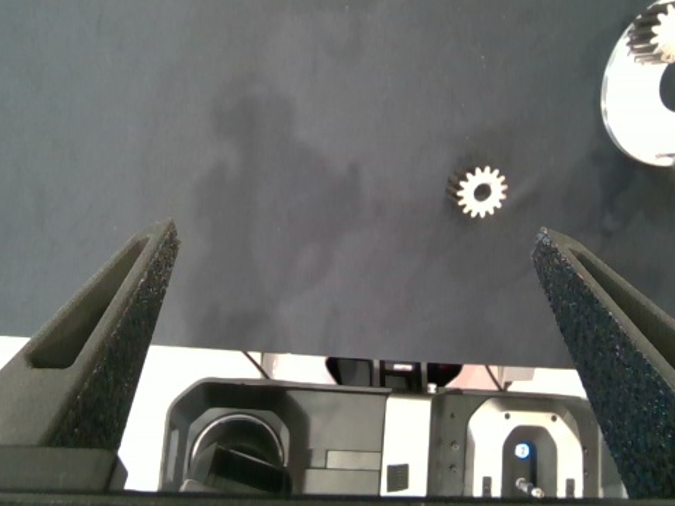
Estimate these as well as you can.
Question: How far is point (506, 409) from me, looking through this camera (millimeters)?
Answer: 548 millimeters or so.

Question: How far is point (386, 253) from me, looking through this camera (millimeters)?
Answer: 406 millimeters or so.

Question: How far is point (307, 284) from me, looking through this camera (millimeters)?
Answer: 406 millimeters or so.

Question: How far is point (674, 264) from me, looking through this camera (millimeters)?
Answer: 449 millimeters or so.

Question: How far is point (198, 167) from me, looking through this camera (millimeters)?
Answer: 359 millimeters or so.

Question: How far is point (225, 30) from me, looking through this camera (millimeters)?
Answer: 329 millimeters or so.

